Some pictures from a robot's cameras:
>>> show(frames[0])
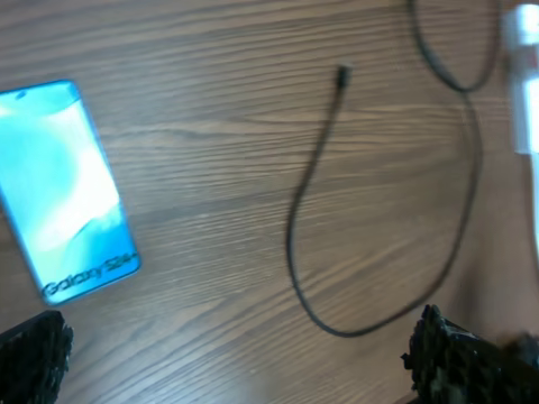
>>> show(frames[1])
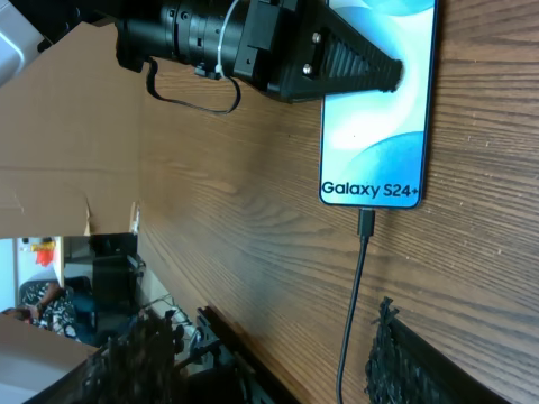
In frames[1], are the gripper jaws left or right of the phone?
left
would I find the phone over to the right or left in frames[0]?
left
